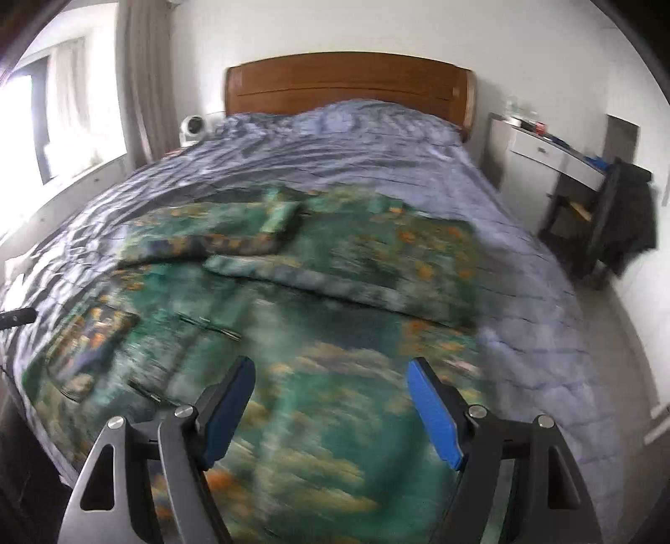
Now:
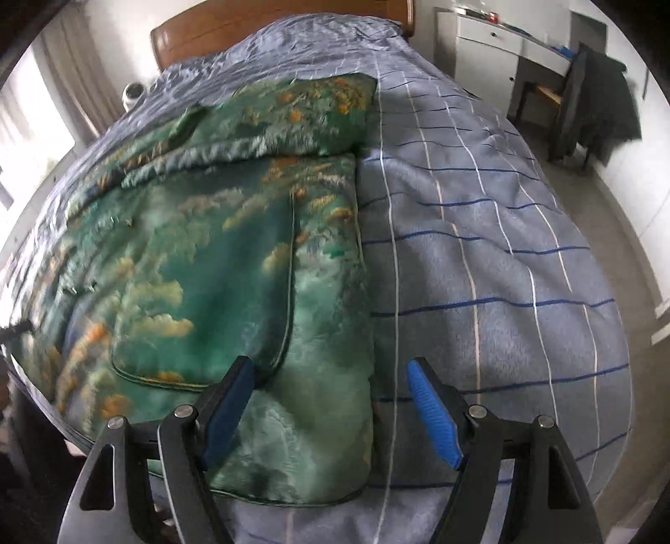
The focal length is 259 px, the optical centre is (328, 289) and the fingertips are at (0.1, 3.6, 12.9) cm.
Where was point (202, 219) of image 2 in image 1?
[352, 385]
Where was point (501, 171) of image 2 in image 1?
[567, 352]
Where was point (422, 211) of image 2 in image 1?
[523, 399]
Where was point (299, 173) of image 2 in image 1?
[435, 350]
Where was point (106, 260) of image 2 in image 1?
[207, 379]
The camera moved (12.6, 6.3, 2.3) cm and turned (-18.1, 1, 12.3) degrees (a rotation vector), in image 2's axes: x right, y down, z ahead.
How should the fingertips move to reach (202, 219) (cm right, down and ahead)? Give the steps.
Match in image 1: (352, 385)
Lens distortion: too large to triangulate
Depth ≈ 18.1 cm
Right of the camera ≈ -9.9 cm
Down from the camera ≈ -5.5 cm
Offset = (right, down, depth) - fingertips = (-9.9, -5.5, 18.1) - (0.1, 3.6, 12.9) = (-10.0, -9.1, 5.2) cm
Would closing now pinch that exact spot? no
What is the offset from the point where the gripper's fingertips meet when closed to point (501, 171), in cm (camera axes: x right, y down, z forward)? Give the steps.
Match in image 1: (567, 352)
Lens distortion: too large to triangulate
Depth ≈ 20.3 cm
Right of the camera ≈ 18.0 cm
Down from the camera ≈ -12.2 cm
Offset = (right, down, depth) - fingertips = (18.0, -12.2, 20.3) - (0.1, 3.6, 12.9) = (17.9, -15.8, 7.4) cm
Would closing now pinch that exact spot? no
